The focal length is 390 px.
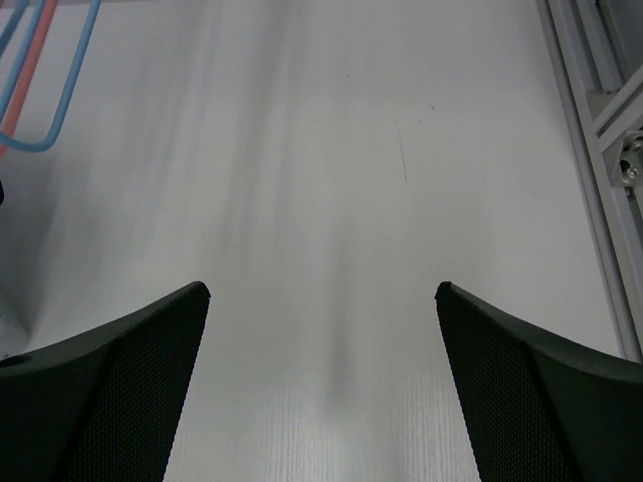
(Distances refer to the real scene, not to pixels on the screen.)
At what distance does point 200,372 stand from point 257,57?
0.413 metres

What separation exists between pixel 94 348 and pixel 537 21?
0.638 meters

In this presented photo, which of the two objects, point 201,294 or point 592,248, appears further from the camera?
point 592,248

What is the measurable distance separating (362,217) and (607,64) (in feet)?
1.073

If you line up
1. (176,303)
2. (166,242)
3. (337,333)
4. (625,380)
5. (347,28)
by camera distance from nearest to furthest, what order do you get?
1. (625,380)
2. (176,303)
3. (337,333)
4. (166,242)
5. (347,28)

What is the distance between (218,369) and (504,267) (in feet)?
1.011

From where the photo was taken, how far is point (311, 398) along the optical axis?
373 mm

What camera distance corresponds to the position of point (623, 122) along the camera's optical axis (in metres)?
0.363

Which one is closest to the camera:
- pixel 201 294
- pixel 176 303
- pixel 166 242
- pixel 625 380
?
pixel 625 380

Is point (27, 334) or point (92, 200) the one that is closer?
point (27, 334)

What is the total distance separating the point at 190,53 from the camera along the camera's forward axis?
21.77 inches

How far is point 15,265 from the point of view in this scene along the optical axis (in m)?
0.453

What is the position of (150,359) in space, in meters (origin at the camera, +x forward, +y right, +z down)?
(0.102, -0.046, 0.030)

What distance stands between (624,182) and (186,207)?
464 millimetres

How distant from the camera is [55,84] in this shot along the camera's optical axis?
0.553 metres

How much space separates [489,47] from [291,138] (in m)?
0.288

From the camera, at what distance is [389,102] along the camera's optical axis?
0.491 metres

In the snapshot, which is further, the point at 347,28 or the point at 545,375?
the point at 347,28

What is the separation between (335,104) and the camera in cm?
49.7

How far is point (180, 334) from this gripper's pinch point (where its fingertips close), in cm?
5.3

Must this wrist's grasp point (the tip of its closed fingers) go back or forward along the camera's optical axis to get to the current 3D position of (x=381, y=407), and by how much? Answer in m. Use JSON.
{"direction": "forward", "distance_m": 0.215}

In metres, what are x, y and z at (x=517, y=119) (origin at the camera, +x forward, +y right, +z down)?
(0.466, 0.230, -0.148)

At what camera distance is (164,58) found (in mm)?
553

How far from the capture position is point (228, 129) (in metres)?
0.497

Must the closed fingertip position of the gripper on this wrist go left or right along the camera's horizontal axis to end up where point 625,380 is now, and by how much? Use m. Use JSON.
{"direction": "right", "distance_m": 0.048}

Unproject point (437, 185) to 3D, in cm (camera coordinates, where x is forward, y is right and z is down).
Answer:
(44.3, 12.6, -6.6)

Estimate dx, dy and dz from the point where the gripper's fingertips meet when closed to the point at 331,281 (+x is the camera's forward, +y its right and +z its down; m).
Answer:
(0.264, 0.006, 0.023)
